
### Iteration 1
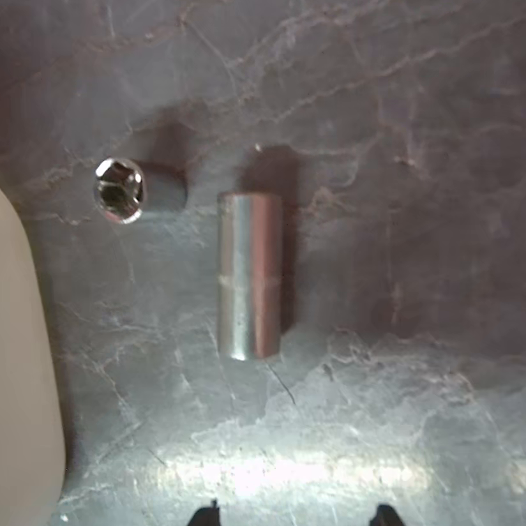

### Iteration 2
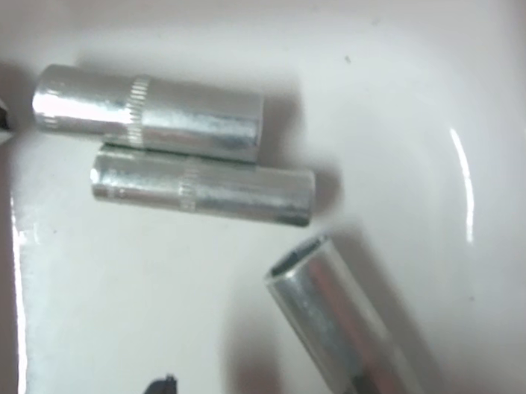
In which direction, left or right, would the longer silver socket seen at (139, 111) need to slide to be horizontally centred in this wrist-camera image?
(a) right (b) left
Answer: (a) right
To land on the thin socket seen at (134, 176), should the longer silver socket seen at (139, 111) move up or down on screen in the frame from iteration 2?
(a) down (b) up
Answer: (a) down
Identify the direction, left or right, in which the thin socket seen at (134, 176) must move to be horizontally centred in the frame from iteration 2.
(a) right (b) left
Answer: (a) right
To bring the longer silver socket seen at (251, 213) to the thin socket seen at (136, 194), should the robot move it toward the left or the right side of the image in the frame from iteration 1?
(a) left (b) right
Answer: (a) left
